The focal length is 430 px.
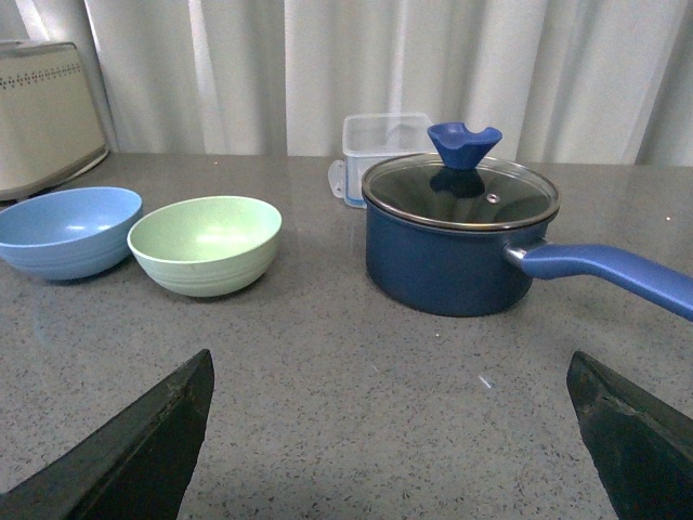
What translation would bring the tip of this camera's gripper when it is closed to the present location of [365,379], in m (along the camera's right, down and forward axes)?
(0.005, 0.058, 0.204)

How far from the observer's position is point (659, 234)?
50.4cm

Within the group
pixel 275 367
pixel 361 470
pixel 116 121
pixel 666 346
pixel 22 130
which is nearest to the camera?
pixel 361 470

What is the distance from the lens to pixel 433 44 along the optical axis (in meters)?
0.65

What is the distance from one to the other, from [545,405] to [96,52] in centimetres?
80.6

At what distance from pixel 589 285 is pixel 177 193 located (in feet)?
1.72

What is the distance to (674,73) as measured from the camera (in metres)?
0.68

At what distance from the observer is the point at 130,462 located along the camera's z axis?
6.8 cm

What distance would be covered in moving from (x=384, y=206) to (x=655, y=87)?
596 millimetres

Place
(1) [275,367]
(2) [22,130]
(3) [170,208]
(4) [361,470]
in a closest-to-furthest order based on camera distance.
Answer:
(4) [361,470] → (1) [275,367] → (3) [170,208] → (2) [22,130]

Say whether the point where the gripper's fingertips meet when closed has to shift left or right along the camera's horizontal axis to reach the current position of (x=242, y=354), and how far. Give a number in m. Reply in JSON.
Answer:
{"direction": "left", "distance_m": 0.087}

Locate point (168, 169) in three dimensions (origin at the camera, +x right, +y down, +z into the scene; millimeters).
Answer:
(-287, -154, 690)

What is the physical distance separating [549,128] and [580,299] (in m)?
0.45

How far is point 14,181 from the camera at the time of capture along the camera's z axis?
1.833 ft

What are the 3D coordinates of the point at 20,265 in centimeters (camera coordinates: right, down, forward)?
(-28.8, 0.1, 37.6)

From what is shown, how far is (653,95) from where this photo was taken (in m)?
0.67

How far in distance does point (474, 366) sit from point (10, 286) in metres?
0.42

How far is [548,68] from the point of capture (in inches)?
26.32

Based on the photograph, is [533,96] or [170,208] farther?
[533,96]

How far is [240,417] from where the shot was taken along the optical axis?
0.906 feet

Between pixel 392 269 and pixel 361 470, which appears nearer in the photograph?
pixel 361 470

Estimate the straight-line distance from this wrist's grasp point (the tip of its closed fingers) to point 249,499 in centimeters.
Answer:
17.7

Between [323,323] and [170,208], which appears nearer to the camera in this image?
[323,323]

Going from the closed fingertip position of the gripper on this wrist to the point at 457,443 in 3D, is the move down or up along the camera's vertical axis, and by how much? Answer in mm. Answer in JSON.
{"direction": "down", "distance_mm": 86}

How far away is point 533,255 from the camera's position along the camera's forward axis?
30.7 cm

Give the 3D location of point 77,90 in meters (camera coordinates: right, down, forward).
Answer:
(-0.421, -0.273, 0.667)

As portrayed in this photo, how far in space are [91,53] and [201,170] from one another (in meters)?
0.27
